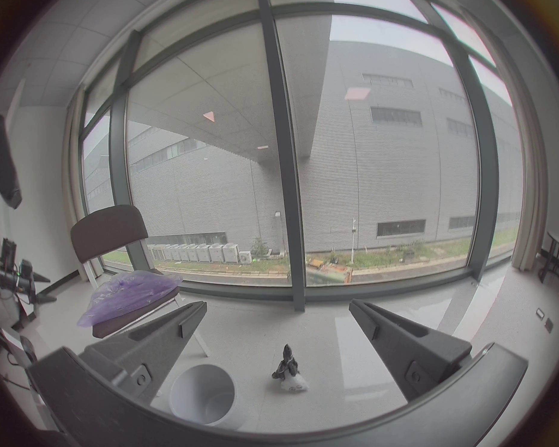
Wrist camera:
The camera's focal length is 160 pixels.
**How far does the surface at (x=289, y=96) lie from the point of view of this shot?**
around 63.2 centimetres

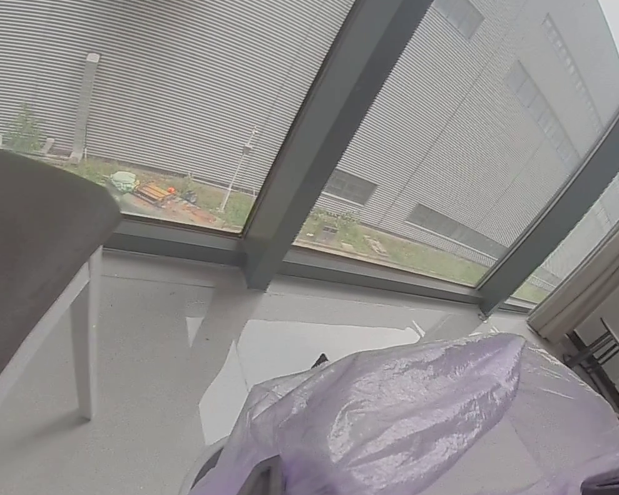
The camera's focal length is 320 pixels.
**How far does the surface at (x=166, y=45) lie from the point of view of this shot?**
around 57.9 centimetres

